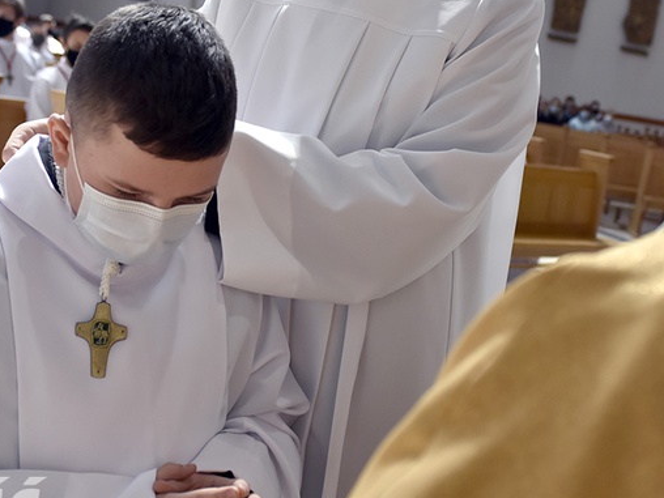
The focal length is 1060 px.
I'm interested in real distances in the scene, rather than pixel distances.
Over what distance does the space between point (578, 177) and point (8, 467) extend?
5.87 meters

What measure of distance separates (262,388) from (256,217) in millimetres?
335

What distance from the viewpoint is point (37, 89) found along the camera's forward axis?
9516mm

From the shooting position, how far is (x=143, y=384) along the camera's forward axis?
1852 mm

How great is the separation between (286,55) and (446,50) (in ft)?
1.12

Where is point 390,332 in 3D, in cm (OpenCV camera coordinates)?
(12, 17, 214)

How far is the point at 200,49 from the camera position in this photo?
175 centimetres

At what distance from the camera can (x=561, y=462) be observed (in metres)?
0.68

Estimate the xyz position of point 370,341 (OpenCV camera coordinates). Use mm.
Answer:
(78, 187, 2131)

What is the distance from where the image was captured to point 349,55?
2.19 m

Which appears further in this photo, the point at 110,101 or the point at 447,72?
the point at 447,72

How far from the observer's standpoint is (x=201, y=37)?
176cm

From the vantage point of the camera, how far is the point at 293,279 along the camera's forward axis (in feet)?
6.39

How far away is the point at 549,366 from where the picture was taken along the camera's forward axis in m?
0.71

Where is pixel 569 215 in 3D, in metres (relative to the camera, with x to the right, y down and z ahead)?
(1.60, -0.23, 7.13)

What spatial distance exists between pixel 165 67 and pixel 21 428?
0.64 m

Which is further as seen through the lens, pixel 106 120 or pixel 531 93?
pixel 531 93

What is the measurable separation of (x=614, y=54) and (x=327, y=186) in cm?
1981

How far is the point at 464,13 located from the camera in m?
2.14

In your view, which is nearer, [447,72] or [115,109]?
[115,109]

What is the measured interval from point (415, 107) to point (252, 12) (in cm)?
43
